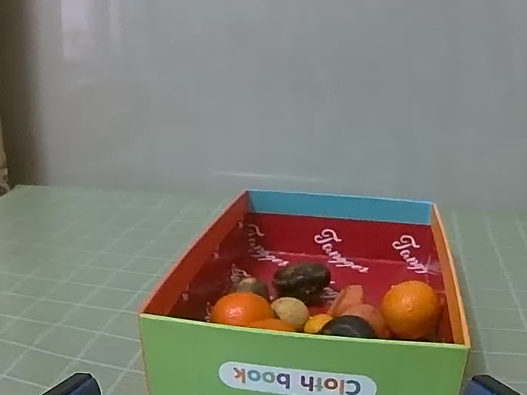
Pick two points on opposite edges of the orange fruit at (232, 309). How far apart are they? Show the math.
Actual size ≈ 3.6 cm
Edge pixels: (211, 309), (270, 309)
Apparent size = 270 - 211 = 59 px
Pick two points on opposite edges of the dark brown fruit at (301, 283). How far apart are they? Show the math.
Actual size ≈ 3.9 cm
Edge pixels: (273, 283), (329, 283)
Apparent size = 329 - 273 = 56 px
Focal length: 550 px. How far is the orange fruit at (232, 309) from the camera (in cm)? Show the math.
Depth = focal length × actual size / apparent size = 550 × 3.6 / 59 = 33.6 cm
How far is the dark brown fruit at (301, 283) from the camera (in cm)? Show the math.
Depth = focal length × actual size / apparent size = 550 × 3.9 / 56 = 38.3 cm
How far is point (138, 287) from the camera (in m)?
0.429
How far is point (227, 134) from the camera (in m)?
0.687
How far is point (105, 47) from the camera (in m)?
0.683
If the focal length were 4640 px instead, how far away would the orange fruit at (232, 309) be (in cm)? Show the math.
Depth = focal length × actual size / apparent size = 4640 × 3.6 / 59 = 283.1 cm
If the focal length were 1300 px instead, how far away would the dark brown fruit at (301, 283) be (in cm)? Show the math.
Depth = focal length × actual size / apparent size = 1300 × 3.9 / 56 = 90.5 cm
